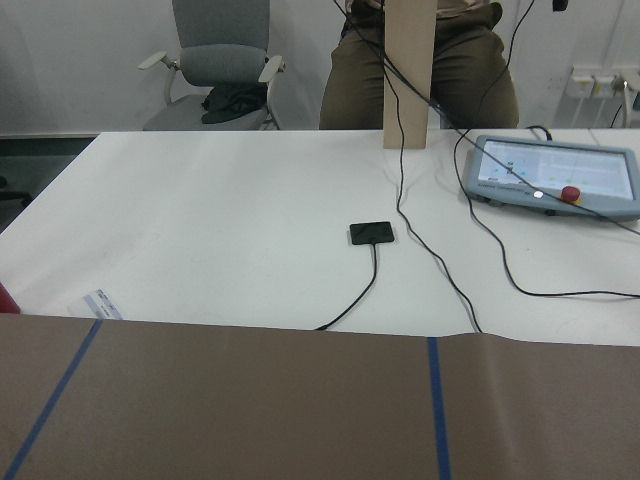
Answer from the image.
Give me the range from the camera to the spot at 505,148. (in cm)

The spot at 505,148 sits about 95.5 cm away.

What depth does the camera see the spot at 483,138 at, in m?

Maybe 0.993 m.

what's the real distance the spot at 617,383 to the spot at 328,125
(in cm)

94.6 cm

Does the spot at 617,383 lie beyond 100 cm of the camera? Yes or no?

no

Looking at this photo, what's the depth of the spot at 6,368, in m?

I'd say 0.529 m.

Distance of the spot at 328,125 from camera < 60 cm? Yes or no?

no

